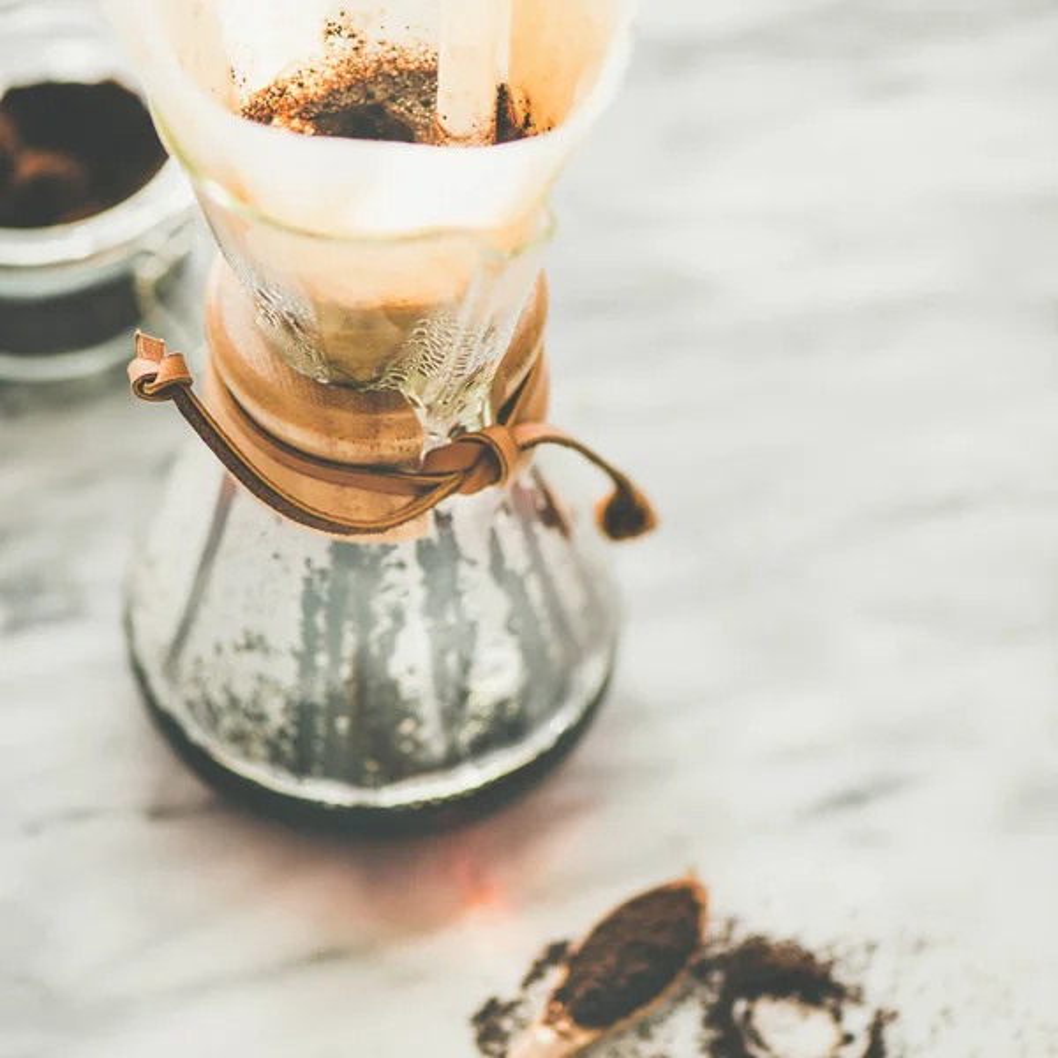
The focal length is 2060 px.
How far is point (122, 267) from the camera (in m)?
0.647
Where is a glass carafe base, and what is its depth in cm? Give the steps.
Pixel: (371, 651)
Edges: (131, 640), (610, 662)
Apparent size = √((610 - 131)² + (662 - 640)²) = 480 px
Real size ≈ 13.0 cm
Distance from the camera = focal length · real size / apparent size = 2060 · 13.0 / 480 = 55.8 cm
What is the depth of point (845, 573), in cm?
66.3
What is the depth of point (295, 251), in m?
0.419
